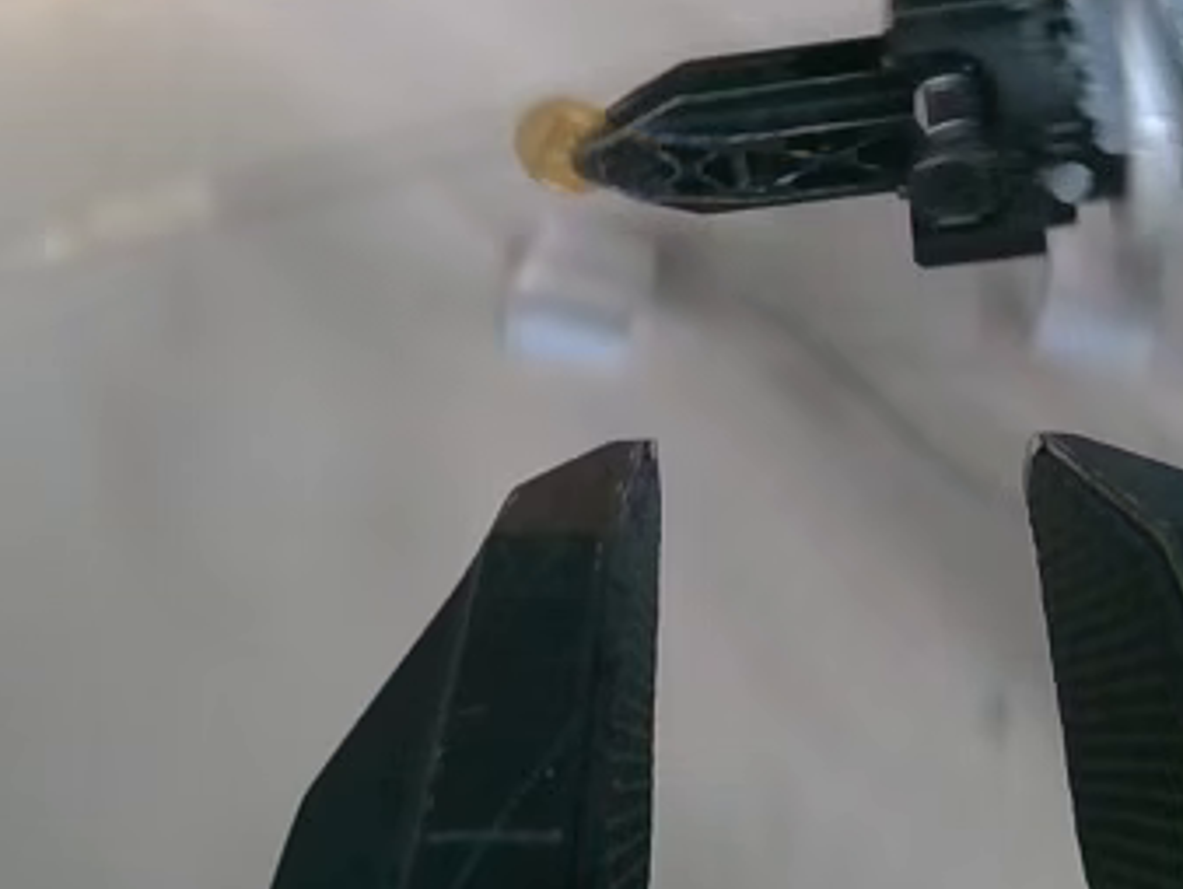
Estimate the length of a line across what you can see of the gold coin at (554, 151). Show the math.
Actual size ~ 2.2 cm
Opposite edges: (546, 187), (567, 99)
Apparent size = sqrt((567 - 546)**2 + (187 - 99)**2) = 90 px
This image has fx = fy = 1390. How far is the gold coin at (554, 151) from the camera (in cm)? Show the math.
Depth = focal length * actual size / apparent size = 1390 * 2.2 / 90 = 34.0 cm
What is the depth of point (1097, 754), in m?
0.085
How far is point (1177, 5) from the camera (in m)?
0.261
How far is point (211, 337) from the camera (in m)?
0.313
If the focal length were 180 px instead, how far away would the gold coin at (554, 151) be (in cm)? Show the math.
Depth = focal length * actual size / apparent size = 180 * 2.2 / 90 = 4.4 cm
